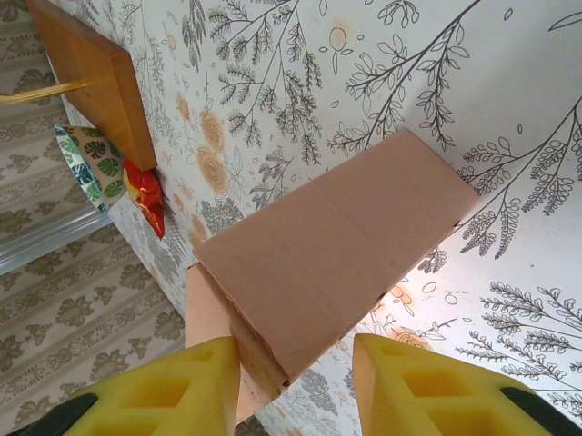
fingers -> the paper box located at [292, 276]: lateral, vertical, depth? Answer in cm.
left by 0.1, up by 1.8, forward by 0.8
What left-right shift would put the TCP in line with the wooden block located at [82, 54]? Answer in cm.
left by 20.2
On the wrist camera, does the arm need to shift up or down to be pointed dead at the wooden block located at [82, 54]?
up
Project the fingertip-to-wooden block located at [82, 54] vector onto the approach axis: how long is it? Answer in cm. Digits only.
30.5
